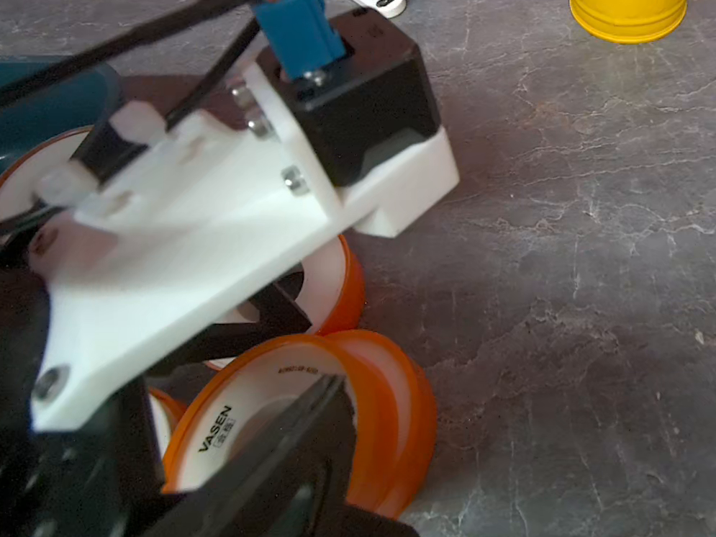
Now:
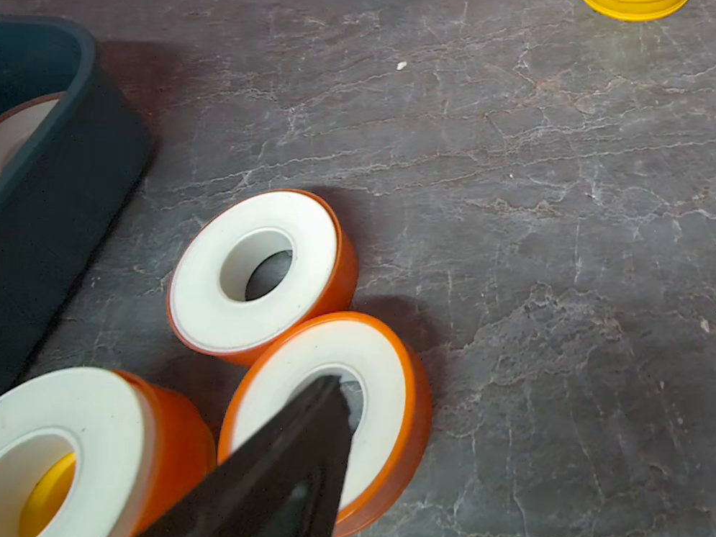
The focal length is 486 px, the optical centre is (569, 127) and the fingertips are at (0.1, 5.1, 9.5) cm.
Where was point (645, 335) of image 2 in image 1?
[642, 347]
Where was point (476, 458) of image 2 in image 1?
[479, 469]
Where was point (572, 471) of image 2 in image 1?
[572, 481]
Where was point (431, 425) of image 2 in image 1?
[436, 437]
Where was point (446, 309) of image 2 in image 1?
[450, 325]
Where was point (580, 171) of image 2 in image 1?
[578, 190]
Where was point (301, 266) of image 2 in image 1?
[312, 286]
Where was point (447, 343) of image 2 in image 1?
[451, 359]
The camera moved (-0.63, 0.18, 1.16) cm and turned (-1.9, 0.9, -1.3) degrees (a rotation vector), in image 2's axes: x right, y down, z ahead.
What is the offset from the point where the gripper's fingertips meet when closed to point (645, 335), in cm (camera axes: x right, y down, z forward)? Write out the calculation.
In image 1: (642, 347)
Lens distortion: small
With the camera's turn undone = (642, 347) rotated by (1.9, -0.9, 1.3) degrees = (628, 329)
Parallax in x = 628 − 645 = -17 px
Pixels from centre = 628 − 569 = 59 px
Depth = (focal length × move right − pixels from centre × move ahead) ÷ parallax = (486 × (-0.63) − 59 × 1.16) ÷ (-17) = (-306.18 − 68.44) ÷ (-17) = -374.62 ÷ (-17) = 22.0 cm
Right of the camera ≈ 3.5 cm
Down from the camera ≈ 8.8 cm
Offset = (right, down, depth) − fingertips = (3.5, 8.8, 22.0) − (0.1, 5.1, 9.5) = (3.4, 3.7, 12.5) cm
Would the fingertips close on that exact spot? no
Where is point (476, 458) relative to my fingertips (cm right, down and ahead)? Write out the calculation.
In image 1: (479, 469)
Lens distortion: small
With the camera's turn undone = (479, 469) rotated by (1.9, -0.9, 1.3) degrees = (466, 444)
Parallax in y = 444 − 458 = -14 px
Pixels from centre = 444 − 127 = 317 px
Depth = (focal length × move down − pixels from centre × move ahead) ÷ parallax = (486 × 0.18 − 317 × 1.16) ÷ (-14) = (87.48 − 367.72) ÷ (-14) = -280.24 ÷ (-14) = 20.0 cm
Right of the camera ≈ -3.9 cm
Down from the camera ≈ 12.7 cm
Offset = (right, down, depth) − fingertips = (-3.9, 12.7, 20.0) − (0.1, 5.1, 9.5) = (-4.0, 7.6, 10.5) cm
Would the fingertips close on that exact spot? no
